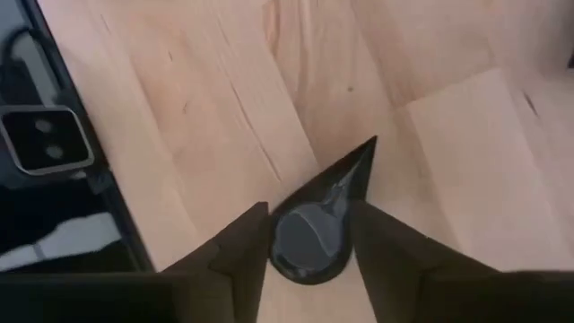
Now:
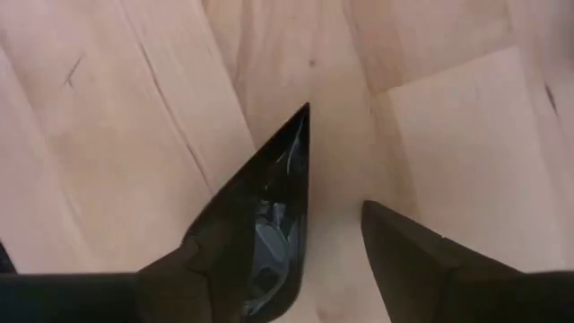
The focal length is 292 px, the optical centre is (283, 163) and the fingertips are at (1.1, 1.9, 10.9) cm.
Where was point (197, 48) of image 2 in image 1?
[270, 85]
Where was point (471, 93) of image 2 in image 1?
[468, 102]
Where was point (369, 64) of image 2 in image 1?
[390, 86]
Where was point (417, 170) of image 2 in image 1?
[432, 159]
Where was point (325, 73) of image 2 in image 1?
[360, 95]
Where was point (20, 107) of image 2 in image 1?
[152, 131]
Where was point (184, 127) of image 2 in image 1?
[262, 140]
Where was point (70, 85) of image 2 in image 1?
[184, 113]
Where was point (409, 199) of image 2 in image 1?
[428, 181]
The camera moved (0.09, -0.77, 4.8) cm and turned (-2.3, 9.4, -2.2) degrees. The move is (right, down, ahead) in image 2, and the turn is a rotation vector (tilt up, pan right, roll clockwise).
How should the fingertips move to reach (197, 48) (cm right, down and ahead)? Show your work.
Same point in image 1: (270, 85)
Lens distortion: small
With the camera's turn undone = (270, 85) rotated by (2.3, -9.4, 2.2) degrees = (224, 69)
Parallax in x = 224 - 197 = 27 px
Pixels from centre = 224 - 283 = -59 px
Depth = (focal length · move right - pixels from centre · move ahead) / parallax = (292 · 0.09 - (-59) · 4.8) / 27 = (26.28 - (-283.2)) / 27 = 309.48 / 27 = 11.5 cm
Right of the camera = (x - centre x) · depth / focal length = (197 - 283) · 11.5 / 292 = -3.4 cm
Down from the camera = (y - centre y) · depth / focal length = (48 - 163) · 11.5 / 292 = -4.5 cm
Offset = (right, down, depth) - fingertips = (-3.4, -4.5, 11.5) - (1.1, 1.9, 10.9) = (-4.5, -6.4, 0.6) cm
Between the fingers? no
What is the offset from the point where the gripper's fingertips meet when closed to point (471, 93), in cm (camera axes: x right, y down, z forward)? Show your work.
Same point in image 1: (468, 102)
Lens distortion: small
With the camera's turn undone = (468, 102) rotated by (2.3, -9.4, 2.2) degrees = (410, 101)
Parallax in x = 410 - 471 = -61 px
Pixels from centre = 410 - 283 = 127 px
Depth = (focal length · move right - pixels from centre · move ahead) / parallax = (292 · 0.09 - 127 · 4.8) / (-61) = (26.28 - 609.6) / (-61) = -583.32 / (-61) = 9.6 cm
Right of the camera = (x - centre x) · depth / focal length = (471 - 283) · 9.6 / 292 = 6.2 cm
Down from the camera = (y - centre y) · depth / focal length = (93 - 163) · 9.6 / 292 = -2.3 cm
Offset = (right, down, depth) - fingertips = (6.2, -2.3, 9.6) - (1.1, 1.9, 10.9) = (5.1, -4.2, -1.3) cm
Between the fingers? no
